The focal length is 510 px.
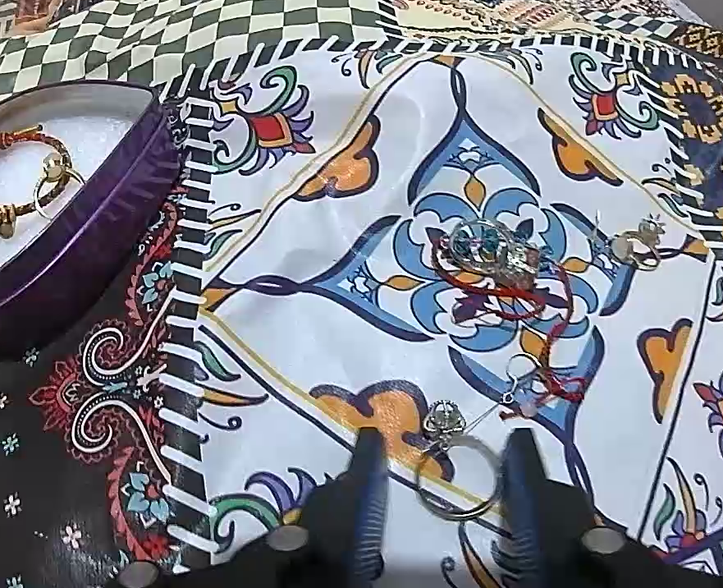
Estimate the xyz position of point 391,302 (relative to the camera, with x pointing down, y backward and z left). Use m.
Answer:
(0.002, -0.148, -0.009)

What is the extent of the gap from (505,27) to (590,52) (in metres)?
0.043

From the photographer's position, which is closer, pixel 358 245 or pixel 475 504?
pixel 475 504

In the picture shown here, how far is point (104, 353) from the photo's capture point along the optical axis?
13.8 cm

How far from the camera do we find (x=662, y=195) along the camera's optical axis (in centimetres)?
17.8

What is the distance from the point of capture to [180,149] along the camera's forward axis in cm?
18.4

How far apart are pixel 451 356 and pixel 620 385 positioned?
0.168 ft

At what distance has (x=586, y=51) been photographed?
19.1cm

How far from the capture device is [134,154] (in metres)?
0.146

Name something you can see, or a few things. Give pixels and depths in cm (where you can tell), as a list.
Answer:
- red-and-gold beaded bracelet (0, 184)
- small gold ring (640, 243)
- purple heart-shaped tin (61, 274): 13.2 cm
- silver ring (457, 477)

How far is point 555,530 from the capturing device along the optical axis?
3.04 inches

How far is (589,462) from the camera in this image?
4.61 inches

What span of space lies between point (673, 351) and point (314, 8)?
0.656 feet

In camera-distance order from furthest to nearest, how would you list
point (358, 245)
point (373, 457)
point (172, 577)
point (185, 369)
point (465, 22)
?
point (465, 22)
point (358, 245)
point (185, 369)
point (373, 457)
point (172, 577)

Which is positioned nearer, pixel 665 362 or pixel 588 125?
pixel 665 362

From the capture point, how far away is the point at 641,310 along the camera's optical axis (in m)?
0.149

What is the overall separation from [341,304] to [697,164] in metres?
0.168

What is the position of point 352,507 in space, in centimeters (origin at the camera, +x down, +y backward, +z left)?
(3.9, -8.8, 0.3)
